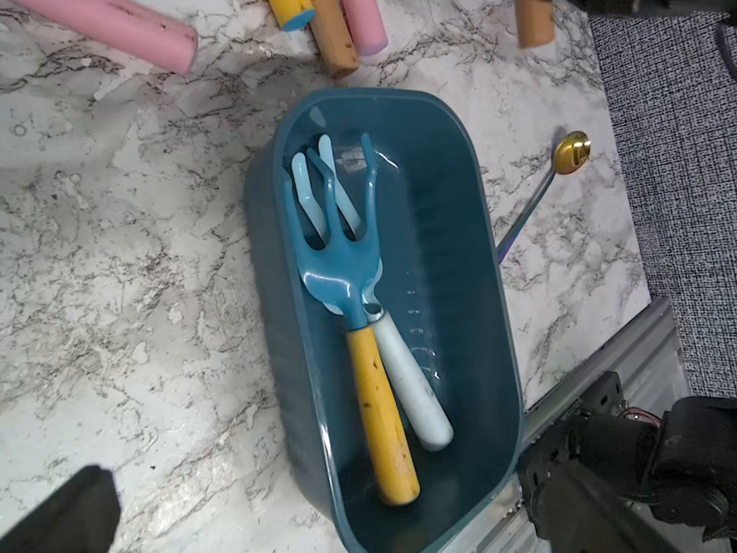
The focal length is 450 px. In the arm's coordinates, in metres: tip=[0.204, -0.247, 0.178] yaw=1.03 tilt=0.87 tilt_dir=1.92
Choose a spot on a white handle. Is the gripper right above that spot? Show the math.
White handle: pixel (414, 394)
Where the gripper would land: (126, 384)
Error right in the picture ≈ 0.176 m
Error up in the picture ≈ -0.019 m
Picture right, in the arm's axes = (cos(yaw), sin(yaw)) = (cos(1.03), sin(1.03)) = (0.515, 0.857)
Picture up, in the arm's axes = (-sin(yaw), cos(yaw)) = (-0.857, 0.515)
Move = error right · picture right + error up · picture up = 0.176 · (0.515, 0.857) + (-0.019) · (-0.857, 0.515) = (0.107, 0.141) m
Target = tip + move = (0.204, -0.247) + (0.107, 0.141) = (0.311, -0.106) m
Distance to move = √(0.107² + 0.141²) = 0.177 m
Lined up (within 0.02 m)? 0.177 ≥ 0.02, so no
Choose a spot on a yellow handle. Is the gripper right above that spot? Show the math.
Yellow handle: pixel (383, 428)
Where the gripper would land: (126, 384)
Error right in the picture ≈ 0.137 m
Error up in the picture ≈ -0.031 m
Picture right, in the arm's axes = (cos(yaw), sin(yaw)) = (cos(1.03), sin(1.03)) = (0.515, 0.857)
Picture up, in the arm's axes = (-sin(yaw), cos(yaw)) = (-0.857, 0.515)
Move = error right · picture right + error up · picture up = 0.137 · (0.515, 0.857) + (-0.031) · (-0.857, 0.515) = (0.097, 0.101) m
Target = tip + move = (0.204, -0.247) + (0.097, 0.101) = (0.301, -0.146) m
Distance to move = √(0.097² + 0.101²) = 0.140 m
Lined up (within 0.02 m)? 0.140 ≥ 0.02, so no
